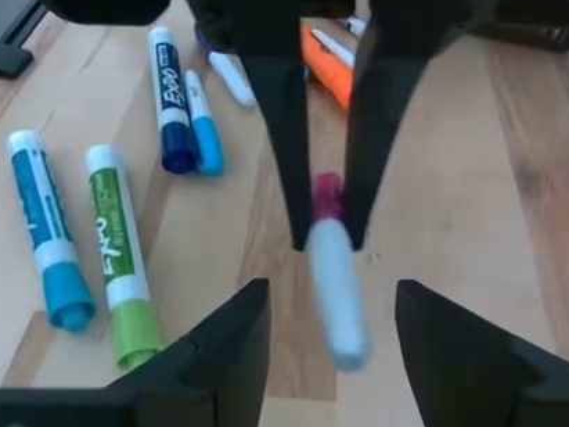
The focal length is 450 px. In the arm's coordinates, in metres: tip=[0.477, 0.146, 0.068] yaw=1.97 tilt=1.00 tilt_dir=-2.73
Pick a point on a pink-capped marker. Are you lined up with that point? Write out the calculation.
Pink-capped marker: at (327, 248)
Where the gripper would land if lowered straight down: (335, 293)
Offset right in the image ≈ -0.001 m
Offset up in the image ≈ 0.015 m
Image right, in the arm's axes = (cos(yaw), sin(yaw)) = (cos(1.97), sin(1.97)) = (-0.389, 0.921)
Image up, in the arm's axes = (-sin(yaw), cos(yaw)) = (-0.921, -0.389)
Move = offset right · image right + offset up · image up = -0.001 · (-0.389, 0.921) + 0.015 · (-0.921, -0.389) = (-0.013, -0.007) m
Goal = tip + move = (0.477, 0.146) + (-0.013, -0.007) = (0.464, 0.139) m
Length of the move = √((-0.013)² + (-0.007)²) = 0.015 m
Lined up (within 0.02 m)? 0.015 < 0.02, so yes
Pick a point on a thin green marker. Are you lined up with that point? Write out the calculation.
Thin green marker: at (133, 323)
Where the gripper would land if lowered straight down: (335, 293)
Offset right in the image ≈ -0.073 m
Offset up in the image ≈ 0.021 m, ignoring height (the point only appears below the landing spot because of the viewpoint)
Image right, in the arm's axes = (cos(yaw), sin(yaw)) = (cos(1.97), sin(1.97)) = (-0.389, 0.921)
Image up, in the arm's axes = (-sin(yaw), cos(yaw)) = (-0.921, -0.389)
Move = offset right · image right + offset up · image up = -0.073 · (-0.389, 0.921) + 0.021 · (-0.921, -0.389) = (0.009, -0.075) m
Goal = tip + move = (0.477, 0.146) + (0.009, -0.075) = (0.486, 0.071) m
Length of the move = √(0.009² + (-0.075)²) = 0.076 m
Lined up (within 0.02 m)? 0.076 ≥ 0.02, so no
